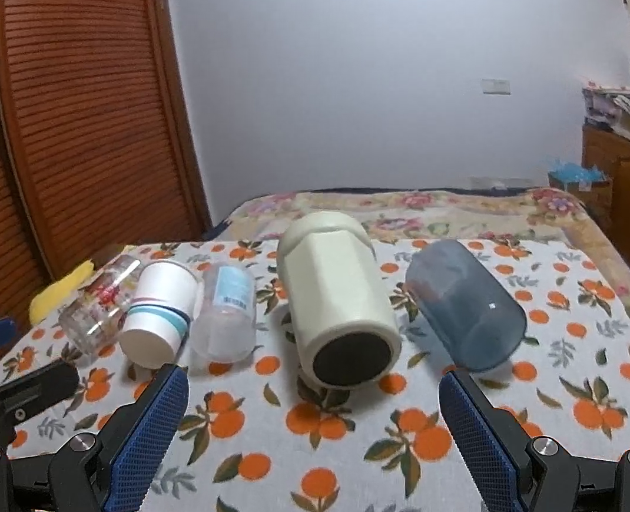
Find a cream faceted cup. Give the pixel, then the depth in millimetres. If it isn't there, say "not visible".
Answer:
column 335, row 299, 233 millimeters
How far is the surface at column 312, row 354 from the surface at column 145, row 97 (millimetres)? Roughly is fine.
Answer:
1245 millimeters
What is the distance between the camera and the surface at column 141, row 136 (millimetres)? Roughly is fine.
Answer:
1104 millimeters
